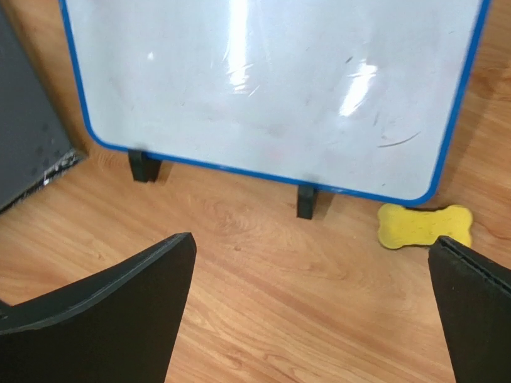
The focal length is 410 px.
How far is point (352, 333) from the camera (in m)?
0.335
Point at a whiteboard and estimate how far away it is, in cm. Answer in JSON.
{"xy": [272, 66], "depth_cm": 26.3}
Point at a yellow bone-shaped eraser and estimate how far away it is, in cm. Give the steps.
Position in the image: (425, 226)
Edge pixels: (378, 226), (471, 226)
Apparent size = 471 - 378 = 93 px
True size ≈ 7.2 cm
Distance from the camera = focal length × true size / apparent size = 410 × 7.2 / 93 = 31.7 cm
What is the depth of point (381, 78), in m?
0.237
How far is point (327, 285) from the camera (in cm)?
34.2
